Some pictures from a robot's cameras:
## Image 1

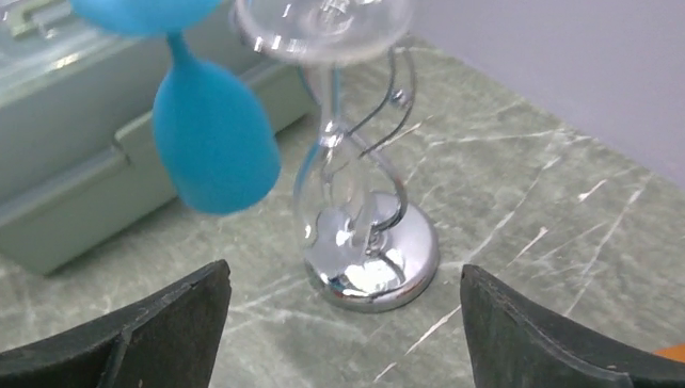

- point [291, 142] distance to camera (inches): 25
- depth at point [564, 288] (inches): 18
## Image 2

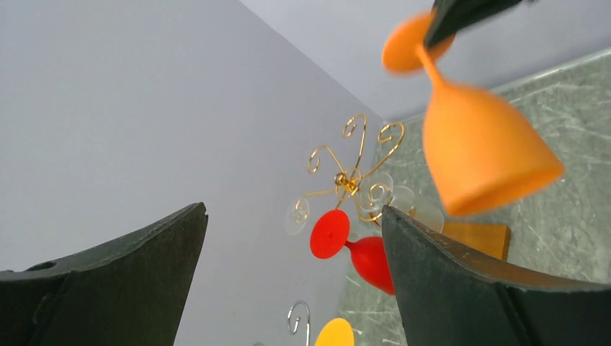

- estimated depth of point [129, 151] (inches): 24
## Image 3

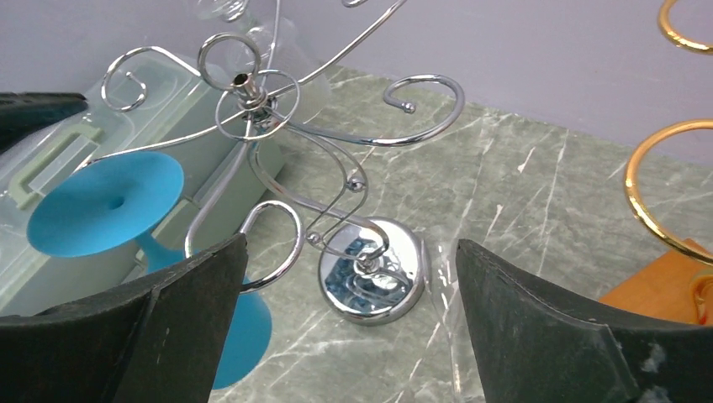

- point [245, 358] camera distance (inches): 11
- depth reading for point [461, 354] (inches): 16
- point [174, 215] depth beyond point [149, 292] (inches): 14
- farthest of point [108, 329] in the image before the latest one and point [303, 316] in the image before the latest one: point [303, 316] in the image before the latest one
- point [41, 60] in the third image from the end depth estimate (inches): 17
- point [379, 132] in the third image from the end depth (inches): 25
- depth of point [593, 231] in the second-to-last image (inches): 19
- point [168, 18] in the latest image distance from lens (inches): 22
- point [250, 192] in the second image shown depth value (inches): 29
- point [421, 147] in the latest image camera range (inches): 23
